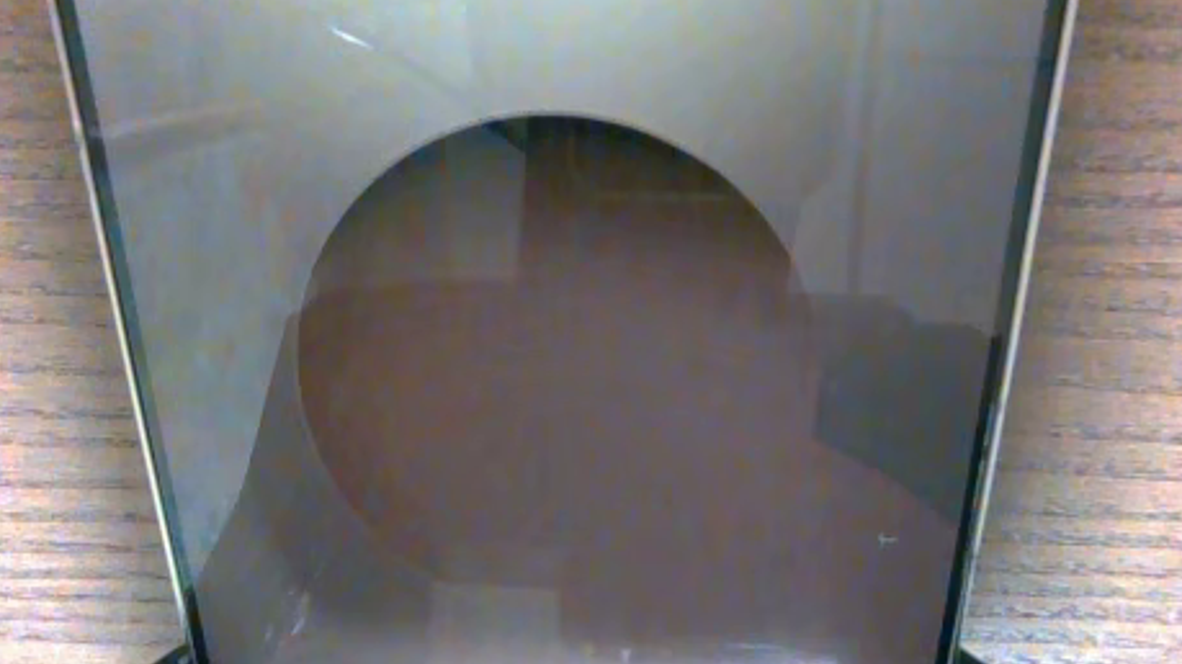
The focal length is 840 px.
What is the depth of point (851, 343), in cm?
7.6
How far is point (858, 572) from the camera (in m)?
0.084
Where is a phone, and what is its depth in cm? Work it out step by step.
Position in the image: (570, 199)
Opposite edges: (135, 396), (1003, 396)
Size in the image = 1003 - 135 = 868 px
Actual size ≈ 8.2 cm
Depth = focal length × actual size / size in the image = 840 × 8.2 / 868 = 7.9 cm
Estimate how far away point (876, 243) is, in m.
0.073
